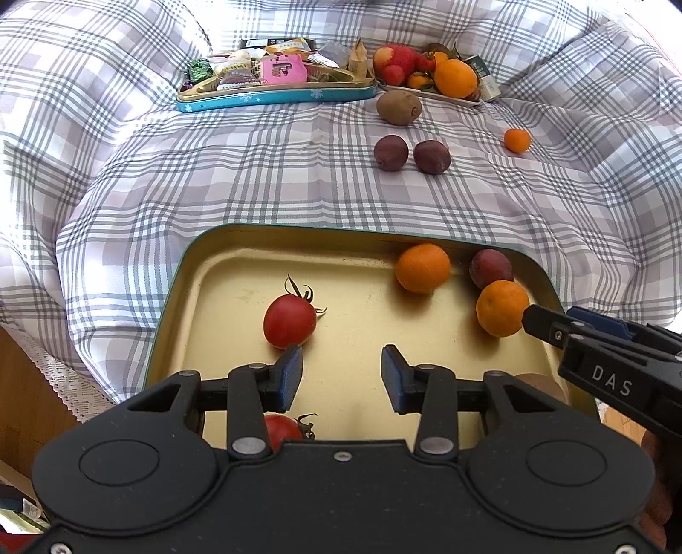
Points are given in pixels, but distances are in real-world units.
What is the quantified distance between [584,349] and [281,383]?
0.119 m

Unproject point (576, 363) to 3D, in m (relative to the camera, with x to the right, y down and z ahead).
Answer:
(0.097, 0.036, 0.103)

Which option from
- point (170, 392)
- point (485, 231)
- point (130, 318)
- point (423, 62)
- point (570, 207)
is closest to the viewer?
point (170, 392)

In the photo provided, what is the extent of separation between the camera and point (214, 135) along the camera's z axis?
336 mm

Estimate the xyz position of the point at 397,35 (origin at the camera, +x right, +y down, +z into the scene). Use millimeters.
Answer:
(104, -467, 473)

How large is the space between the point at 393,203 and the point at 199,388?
242 mm

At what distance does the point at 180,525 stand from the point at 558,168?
20.14 inches

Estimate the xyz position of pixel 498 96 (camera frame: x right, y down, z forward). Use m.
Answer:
(0.305, -0.357, 0.495)

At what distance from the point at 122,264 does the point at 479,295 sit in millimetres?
315

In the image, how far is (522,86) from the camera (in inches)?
17.82

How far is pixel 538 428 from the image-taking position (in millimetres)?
58

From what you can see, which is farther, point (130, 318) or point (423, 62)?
point (423, 62)

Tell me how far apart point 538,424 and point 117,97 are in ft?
1.728

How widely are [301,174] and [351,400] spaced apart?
21.5 cm

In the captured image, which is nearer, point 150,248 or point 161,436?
point 161,436

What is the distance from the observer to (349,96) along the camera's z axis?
1.297ft

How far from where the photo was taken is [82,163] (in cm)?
29.3

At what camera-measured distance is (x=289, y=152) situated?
32.3cm

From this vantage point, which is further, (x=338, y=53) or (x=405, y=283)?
(x=338, y=53)

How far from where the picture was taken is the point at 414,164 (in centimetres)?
32.6

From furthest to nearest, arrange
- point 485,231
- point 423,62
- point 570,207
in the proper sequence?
1. point 423,62
2. point 570,207
3. point 485,231

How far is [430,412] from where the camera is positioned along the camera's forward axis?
73mm

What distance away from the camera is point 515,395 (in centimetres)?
8.0
